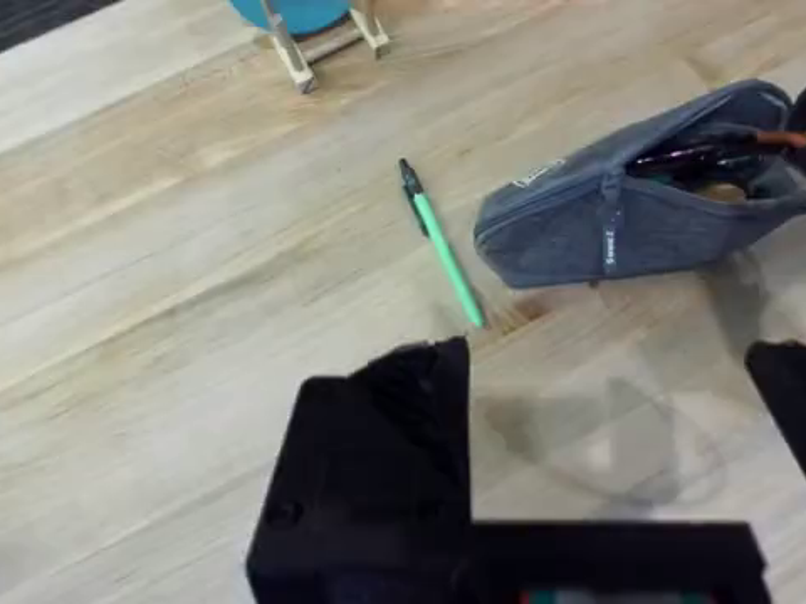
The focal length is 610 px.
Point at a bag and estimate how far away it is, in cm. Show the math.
Location: (581, 223)
Edge pixels: (616, 131), (672, 271)
Size in the image = √((672 − 616)² + (271 − 131)²) = 151 px
True size ≈ 11.1 cm
Distance = focal length × true size ÷ size in the image = 610 × 11.1 ÷ 151 = 44.8 cm
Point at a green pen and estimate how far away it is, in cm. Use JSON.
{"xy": [413, 187], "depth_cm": 47.3}
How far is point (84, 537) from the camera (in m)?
0.43
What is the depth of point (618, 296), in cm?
46.4
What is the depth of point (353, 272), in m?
0.47
